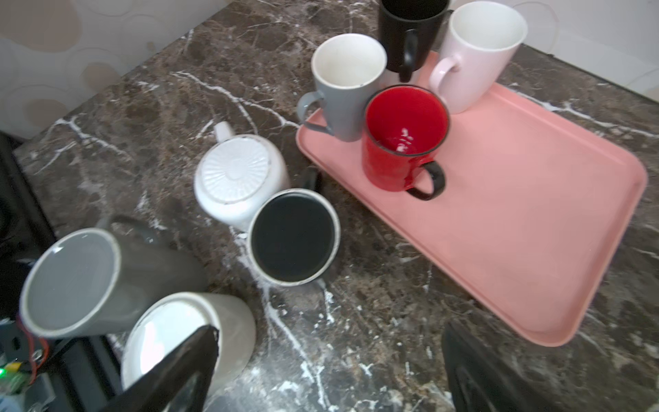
If the white mug at (488, 29) were nudged slightly to the left from the camera's view, would the white mug at (488, 29) and the handle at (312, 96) end up further apart or closer together? -> closer together
Which side edge, left or right, would the white mug at (488, 29) leave the frame through if it took the longest horizontal path out? -> left
With y growing downward, would a filter keeping objects whose y is greater than the y of the black mug at (403, 27) keep the handle? -> yes
In a list sorted by increasing x-coordinate, would an object exactly at the image centre come after or before the pink tray at (520, 230)? -> before
